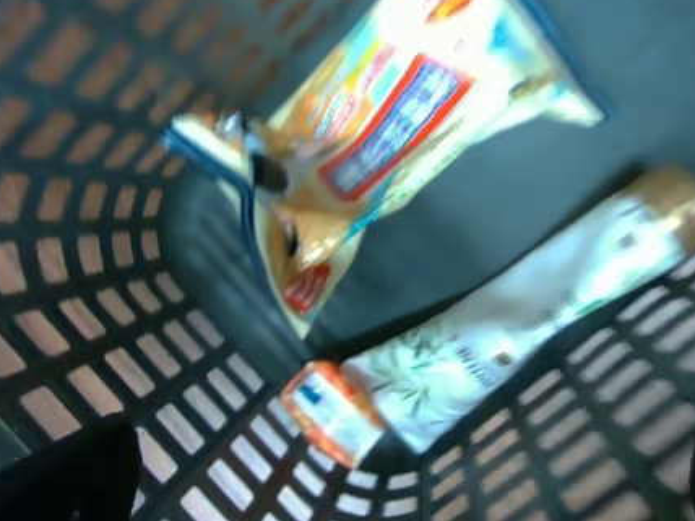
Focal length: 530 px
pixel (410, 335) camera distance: 30.4 centimetres
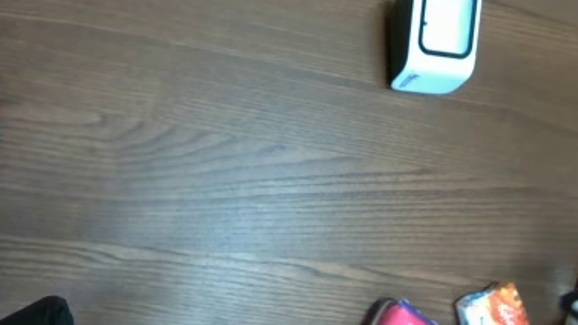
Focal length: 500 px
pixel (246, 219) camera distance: 52.0 centimetres
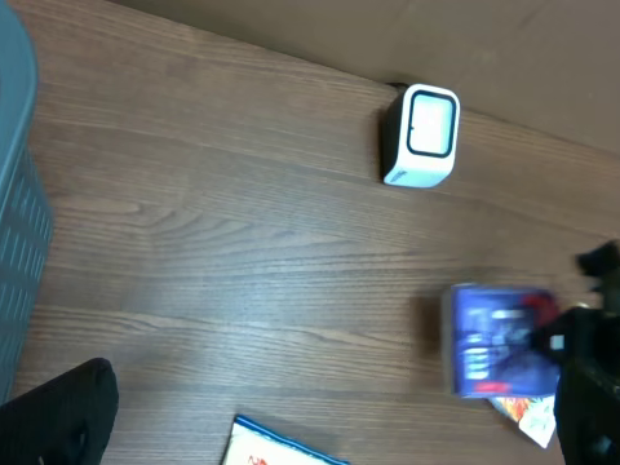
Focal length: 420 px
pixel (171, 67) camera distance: 53.4 centimetres
